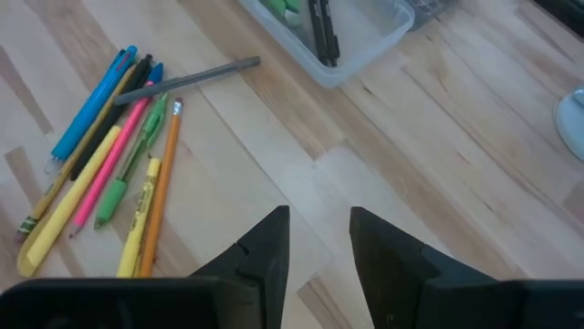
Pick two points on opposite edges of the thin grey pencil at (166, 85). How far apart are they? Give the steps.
Actual span ≈ 14.9 cm
Edge pixels: (114, 101), (260, 59)
Span in pixels = √((260 - 114)² + (101 - 59)²) = 152 px
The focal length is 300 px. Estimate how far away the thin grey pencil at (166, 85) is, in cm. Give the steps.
Distance = focal length × actual span / span in pixels = 300 × 14.9 / 152 = 29.4 cm
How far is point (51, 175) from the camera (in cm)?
26.1
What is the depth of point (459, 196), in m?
0.293
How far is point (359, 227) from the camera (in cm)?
9.4
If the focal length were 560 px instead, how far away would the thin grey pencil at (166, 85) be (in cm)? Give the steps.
Distance = focal length × actual span / span in pixels = 560 × 14.9 / 152 = 54.9 cm
